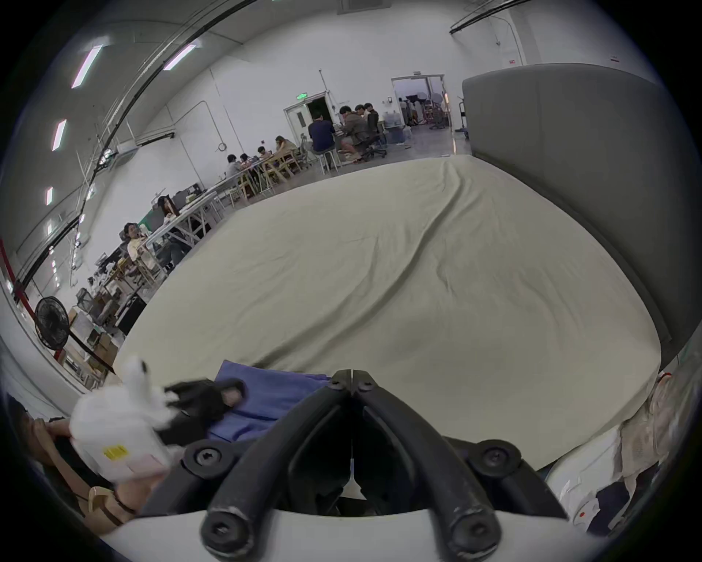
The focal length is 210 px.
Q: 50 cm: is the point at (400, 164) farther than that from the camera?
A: Yes.
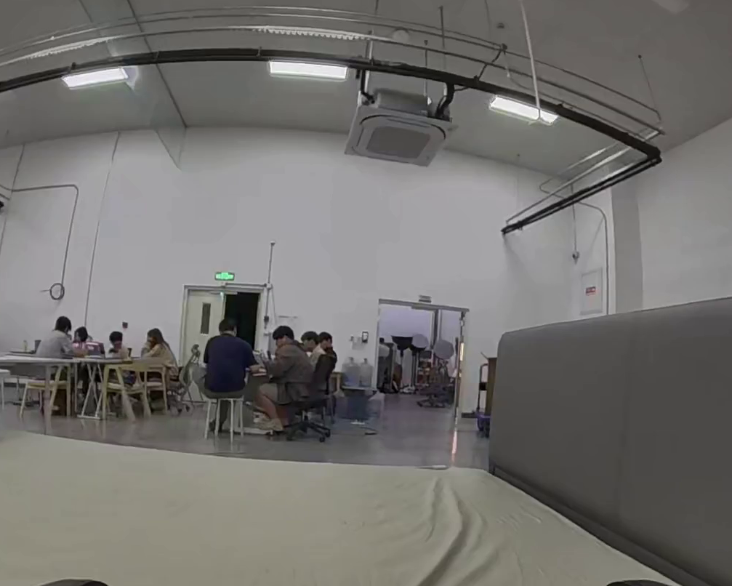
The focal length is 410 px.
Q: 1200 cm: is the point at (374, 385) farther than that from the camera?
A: No.
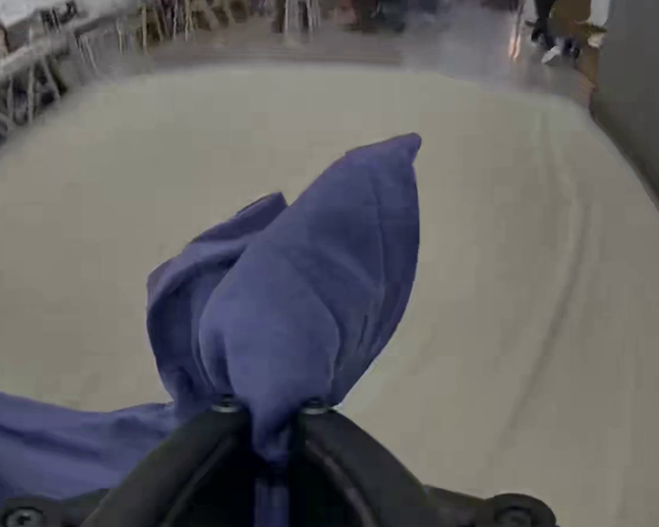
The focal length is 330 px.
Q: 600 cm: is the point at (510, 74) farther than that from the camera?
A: No.
